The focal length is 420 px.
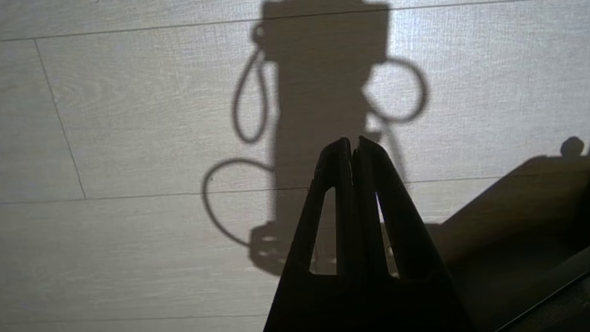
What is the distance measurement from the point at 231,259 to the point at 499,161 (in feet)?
1.167

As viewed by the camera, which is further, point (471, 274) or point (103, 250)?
point (103, 250)

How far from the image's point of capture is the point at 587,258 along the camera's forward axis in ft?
1.054

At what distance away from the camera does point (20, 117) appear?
50.6 centimetres

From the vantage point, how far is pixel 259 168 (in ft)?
1.659

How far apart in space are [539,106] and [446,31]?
13.6cm

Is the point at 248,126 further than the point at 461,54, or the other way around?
the point at 248,126

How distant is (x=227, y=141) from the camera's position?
0.495m

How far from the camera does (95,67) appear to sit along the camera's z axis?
47.3 centimetres

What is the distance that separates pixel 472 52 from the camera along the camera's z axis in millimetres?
434

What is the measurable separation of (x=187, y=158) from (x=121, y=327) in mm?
305

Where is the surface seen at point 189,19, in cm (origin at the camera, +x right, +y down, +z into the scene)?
(-10.9, -15.3, 44.4)

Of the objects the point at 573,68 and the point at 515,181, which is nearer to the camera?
the point at 573,68

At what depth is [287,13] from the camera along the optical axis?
1.425ft

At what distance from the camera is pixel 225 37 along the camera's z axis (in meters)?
0.449

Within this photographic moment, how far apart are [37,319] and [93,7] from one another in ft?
1.552

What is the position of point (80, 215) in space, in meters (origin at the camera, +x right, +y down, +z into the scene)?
(-0.276, 0.064, 0.555)

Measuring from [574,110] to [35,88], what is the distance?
0.603 metres

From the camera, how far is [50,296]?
0.620m

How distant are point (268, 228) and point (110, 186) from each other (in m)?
0.202

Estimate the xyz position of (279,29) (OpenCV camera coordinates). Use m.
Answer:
(-0.016, -0.143, 0.441)

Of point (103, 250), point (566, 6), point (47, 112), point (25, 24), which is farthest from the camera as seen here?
point (103, 250)

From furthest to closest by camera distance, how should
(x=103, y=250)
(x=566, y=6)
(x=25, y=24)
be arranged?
(x=103, y=250) → (x=25, y=24) → (x=566, y=6)
